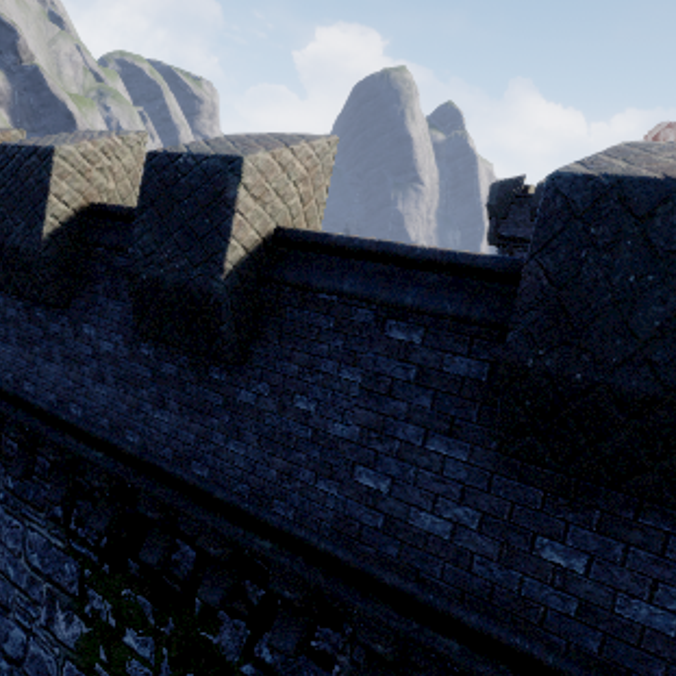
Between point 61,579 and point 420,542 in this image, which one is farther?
point 61,579

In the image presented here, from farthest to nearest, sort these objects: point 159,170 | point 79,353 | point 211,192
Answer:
point 79,353 > point 159,170 > point 211,192

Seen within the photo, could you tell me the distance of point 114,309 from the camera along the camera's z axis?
25.2 ft

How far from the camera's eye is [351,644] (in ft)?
20.2

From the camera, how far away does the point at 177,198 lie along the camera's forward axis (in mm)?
6360

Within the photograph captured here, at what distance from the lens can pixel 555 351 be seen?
4254mm

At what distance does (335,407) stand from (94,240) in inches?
150

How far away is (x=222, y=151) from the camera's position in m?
6.25

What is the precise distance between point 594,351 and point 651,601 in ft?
5.27

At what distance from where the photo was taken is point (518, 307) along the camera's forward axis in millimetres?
4406

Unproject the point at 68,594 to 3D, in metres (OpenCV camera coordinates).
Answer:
(-3.53, 3.35, 8.70)

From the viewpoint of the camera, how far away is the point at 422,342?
17.6 feet

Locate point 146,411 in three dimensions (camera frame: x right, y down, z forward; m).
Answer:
(-2.05, 0.79, 7.23)

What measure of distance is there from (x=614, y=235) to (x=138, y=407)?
16.7ft

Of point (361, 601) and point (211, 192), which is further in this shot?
point (211, 192)

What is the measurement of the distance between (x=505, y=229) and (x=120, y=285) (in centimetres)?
3081

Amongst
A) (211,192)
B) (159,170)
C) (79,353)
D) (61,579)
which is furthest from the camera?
(61,579)

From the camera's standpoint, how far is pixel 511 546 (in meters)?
4.85

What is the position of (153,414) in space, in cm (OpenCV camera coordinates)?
(-196, 81, 717)

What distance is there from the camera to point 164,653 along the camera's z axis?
756cm

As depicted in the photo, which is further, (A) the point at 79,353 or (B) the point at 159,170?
(A) the point at 79,353

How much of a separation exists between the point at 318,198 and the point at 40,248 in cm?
335

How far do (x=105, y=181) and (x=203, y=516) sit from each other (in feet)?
13.7
